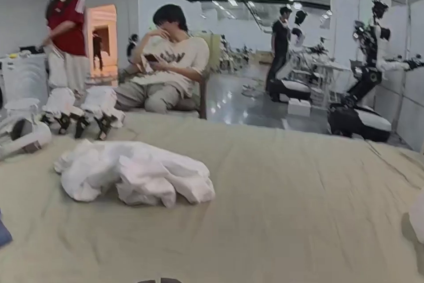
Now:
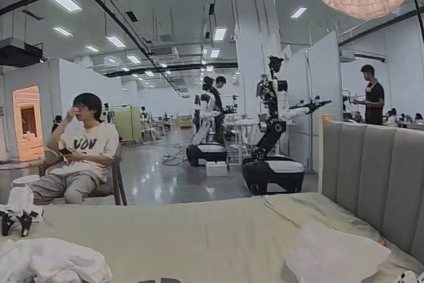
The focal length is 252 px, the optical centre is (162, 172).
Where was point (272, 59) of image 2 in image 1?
[377, 3]
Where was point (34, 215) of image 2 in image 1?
[113, 119]
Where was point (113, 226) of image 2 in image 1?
[208, 140]
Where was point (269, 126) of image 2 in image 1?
[364, 74]
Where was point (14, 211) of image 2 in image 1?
[92, 111]
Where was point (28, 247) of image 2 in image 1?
[110, 149]
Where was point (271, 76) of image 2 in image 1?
[373, 21]
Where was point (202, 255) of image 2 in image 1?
[318, 189]
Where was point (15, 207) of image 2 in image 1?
[94, 107]
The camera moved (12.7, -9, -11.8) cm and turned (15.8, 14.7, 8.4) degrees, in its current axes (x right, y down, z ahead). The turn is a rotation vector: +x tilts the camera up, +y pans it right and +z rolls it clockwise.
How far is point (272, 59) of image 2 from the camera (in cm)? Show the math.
Same point in image 1: (377, 3)
Lens distortion: too large to triangulate
Depth ≈ 249.4 cm
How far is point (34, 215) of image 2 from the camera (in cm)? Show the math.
Same point in image 1: (113, 119)
Lens distortion: too large to triangulate
Depth ≈ 103.9 cm
